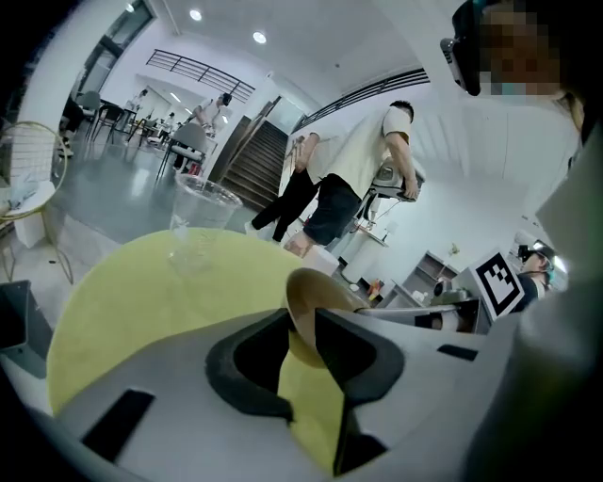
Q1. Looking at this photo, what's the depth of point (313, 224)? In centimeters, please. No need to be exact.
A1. 83

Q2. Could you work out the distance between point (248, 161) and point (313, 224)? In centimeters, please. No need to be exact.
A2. 290

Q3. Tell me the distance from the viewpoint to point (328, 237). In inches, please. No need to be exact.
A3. 33

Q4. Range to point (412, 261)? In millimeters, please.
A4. 1667

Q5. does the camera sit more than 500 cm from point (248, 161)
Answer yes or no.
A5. No

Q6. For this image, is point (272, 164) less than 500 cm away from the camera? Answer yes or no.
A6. Yes

